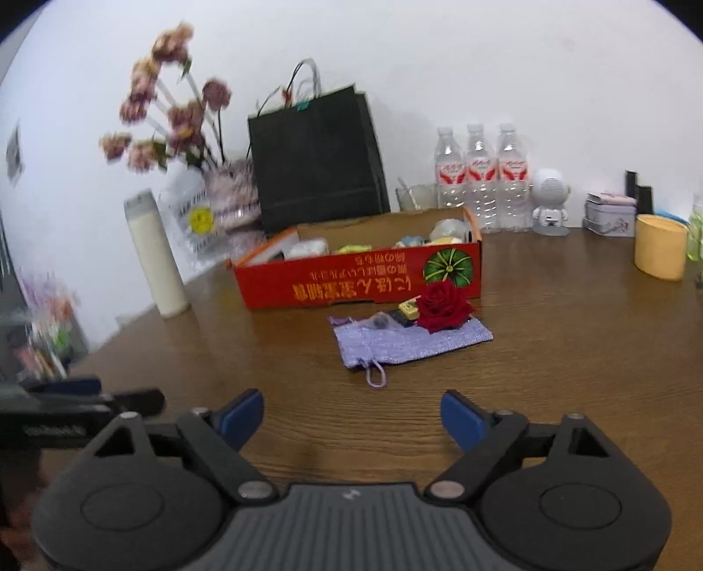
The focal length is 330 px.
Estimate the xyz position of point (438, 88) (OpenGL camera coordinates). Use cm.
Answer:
(17.1, 45.8, -52.3)

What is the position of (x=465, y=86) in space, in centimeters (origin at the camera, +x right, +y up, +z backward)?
(22.2, 45.9, -50.5)

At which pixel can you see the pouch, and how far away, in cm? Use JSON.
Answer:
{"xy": [408, 343], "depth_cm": 30.4}

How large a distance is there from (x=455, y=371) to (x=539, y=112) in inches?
23.05

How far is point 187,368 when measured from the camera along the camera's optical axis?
1.135 ft

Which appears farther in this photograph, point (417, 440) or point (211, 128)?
point (211, 128)

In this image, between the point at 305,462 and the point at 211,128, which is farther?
the point at 211,128

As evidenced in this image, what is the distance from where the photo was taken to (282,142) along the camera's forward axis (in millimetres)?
568

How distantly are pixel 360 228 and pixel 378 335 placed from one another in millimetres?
314

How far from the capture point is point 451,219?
50.2 cm

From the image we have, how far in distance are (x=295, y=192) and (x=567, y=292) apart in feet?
1.67

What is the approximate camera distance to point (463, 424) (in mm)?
114

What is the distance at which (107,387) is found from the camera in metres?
0.34

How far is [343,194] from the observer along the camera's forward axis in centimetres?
58.1

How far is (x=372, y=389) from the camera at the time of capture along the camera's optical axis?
0.26 metres

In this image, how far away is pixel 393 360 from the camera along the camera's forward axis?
283 millimetres

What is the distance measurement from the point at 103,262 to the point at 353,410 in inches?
52.33

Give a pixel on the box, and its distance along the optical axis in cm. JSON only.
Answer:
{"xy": [360, 277], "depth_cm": 38.6}

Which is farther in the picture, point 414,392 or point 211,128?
point 211,128
